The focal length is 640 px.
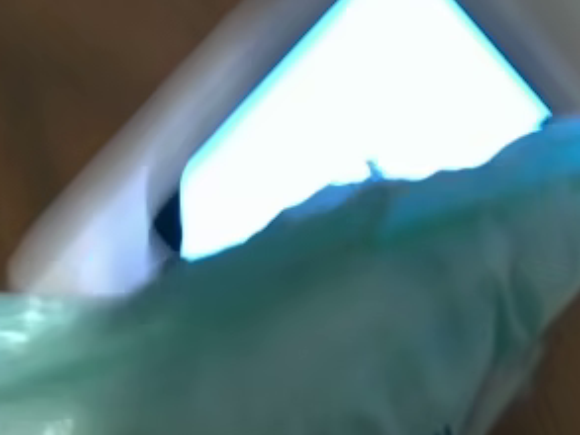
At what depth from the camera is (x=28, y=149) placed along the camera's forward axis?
0.181 metres

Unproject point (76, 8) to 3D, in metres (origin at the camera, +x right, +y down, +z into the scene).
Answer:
(-0.061, -0.060, 0.192)

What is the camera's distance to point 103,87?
19.2 centimetres

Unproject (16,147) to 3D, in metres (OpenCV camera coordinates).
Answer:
(-0.073, -0.019, 0.180)

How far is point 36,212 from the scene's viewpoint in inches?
7.06

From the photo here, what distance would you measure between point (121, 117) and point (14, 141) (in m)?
0.029

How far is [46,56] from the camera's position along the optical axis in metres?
0.187

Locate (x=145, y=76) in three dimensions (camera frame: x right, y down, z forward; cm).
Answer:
(-4.3, -4.2, 19.7)

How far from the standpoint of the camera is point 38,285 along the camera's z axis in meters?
0.176

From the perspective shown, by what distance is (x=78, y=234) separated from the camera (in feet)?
0.597

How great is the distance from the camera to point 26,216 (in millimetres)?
178

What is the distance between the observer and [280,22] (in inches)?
8.48

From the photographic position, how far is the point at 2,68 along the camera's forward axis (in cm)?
18.2
